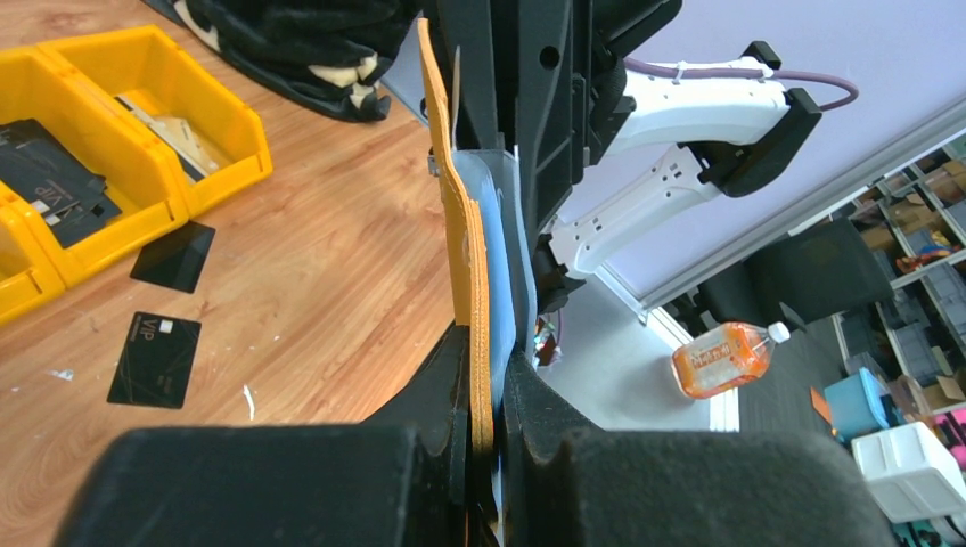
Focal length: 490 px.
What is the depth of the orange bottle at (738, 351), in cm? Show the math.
Real span: about 20.0 cm
Edges: (675, 376), (788, 333)
Span in the image = sqrt((788 - 675)^2 + (376 - 333)^2) = 121 px
Distance from the camera = focal length * real span / span in the image = 490 * 20.0 / 121 = 81.0 cm
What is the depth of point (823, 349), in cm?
416.8
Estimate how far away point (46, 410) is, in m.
0.361
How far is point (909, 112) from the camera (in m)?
0.670
